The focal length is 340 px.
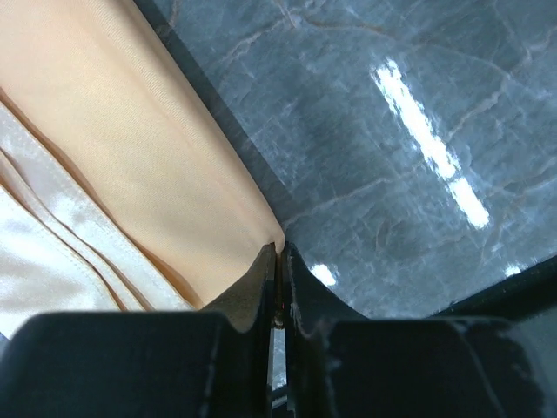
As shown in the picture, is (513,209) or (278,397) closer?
(513,209)

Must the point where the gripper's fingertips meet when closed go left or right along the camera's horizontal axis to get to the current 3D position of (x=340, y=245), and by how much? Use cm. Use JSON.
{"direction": "right", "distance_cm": 2.7}

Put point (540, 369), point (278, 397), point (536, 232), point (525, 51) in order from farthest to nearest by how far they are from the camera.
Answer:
point (278, 397) > point (536, 232) > point (525, 51) > point (540, 369)

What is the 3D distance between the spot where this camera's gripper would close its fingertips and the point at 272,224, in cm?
1.3

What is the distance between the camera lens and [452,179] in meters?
0.135

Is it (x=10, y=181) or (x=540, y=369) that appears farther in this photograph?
(x=10, y=181)

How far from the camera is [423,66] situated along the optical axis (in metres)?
0.124

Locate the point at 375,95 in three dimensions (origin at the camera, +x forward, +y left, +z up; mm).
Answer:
(129, -35, 44)

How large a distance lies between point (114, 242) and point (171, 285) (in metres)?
0.033

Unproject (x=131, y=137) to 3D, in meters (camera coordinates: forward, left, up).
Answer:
(0.139, 0.062, 0.030)

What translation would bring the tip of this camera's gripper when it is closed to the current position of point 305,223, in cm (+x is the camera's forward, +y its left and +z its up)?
(0.0, -1.1, 1.3)

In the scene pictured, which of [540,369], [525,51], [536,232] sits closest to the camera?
[540,369]

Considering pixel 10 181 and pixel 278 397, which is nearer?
pixel 10 181

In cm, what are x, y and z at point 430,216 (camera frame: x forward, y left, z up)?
(14.1, -6.1, -0.2)

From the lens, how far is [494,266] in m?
0.145

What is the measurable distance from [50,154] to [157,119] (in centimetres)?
5.4

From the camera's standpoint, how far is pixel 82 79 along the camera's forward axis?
13.4cm

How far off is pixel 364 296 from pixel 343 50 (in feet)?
0.346

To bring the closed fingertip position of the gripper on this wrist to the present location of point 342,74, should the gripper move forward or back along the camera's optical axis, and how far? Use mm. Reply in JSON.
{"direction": "back", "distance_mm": 21}

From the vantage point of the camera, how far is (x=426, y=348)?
33 mm

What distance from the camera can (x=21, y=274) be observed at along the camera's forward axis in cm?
17.0

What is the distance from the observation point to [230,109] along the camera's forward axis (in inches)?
5.40

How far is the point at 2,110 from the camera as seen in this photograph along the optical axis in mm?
141

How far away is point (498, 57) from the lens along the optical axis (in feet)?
0.392

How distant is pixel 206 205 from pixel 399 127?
0.084m

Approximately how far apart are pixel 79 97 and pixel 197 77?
1.92 inches

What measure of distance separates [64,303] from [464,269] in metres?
0.197
